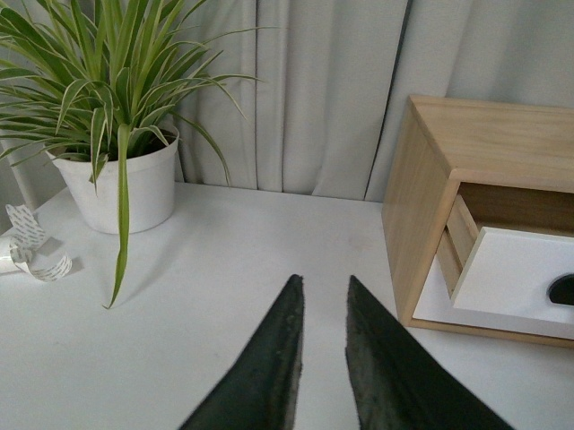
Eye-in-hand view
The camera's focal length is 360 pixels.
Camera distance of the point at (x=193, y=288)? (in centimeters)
47 cm

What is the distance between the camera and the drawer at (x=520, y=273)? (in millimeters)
268 mm

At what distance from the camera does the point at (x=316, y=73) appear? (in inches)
22 in

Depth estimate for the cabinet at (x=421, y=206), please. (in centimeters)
39 cm

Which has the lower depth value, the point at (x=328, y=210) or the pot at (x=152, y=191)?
the pot at (x=152, y=191)

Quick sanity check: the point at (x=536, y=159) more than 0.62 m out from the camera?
no

